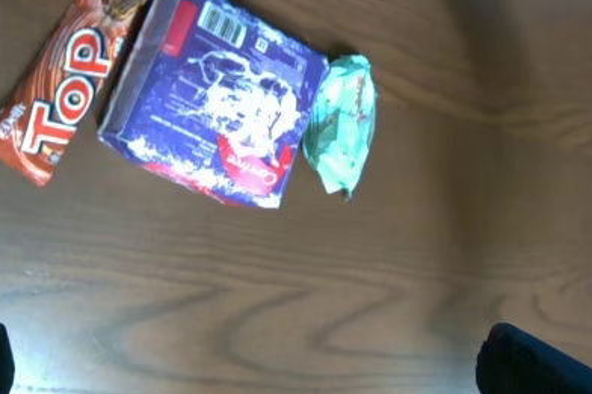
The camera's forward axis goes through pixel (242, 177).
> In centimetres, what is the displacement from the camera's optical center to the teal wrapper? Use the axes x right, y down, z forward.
(7.3, -3.4, 38.3)
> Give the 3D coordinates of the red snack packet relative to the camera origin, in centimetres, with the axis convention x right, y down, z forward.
(-13.5, -2.4, 30.2)
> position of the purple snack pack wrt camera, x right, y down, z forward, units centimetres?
(-2.1, -4.9, 31.7)
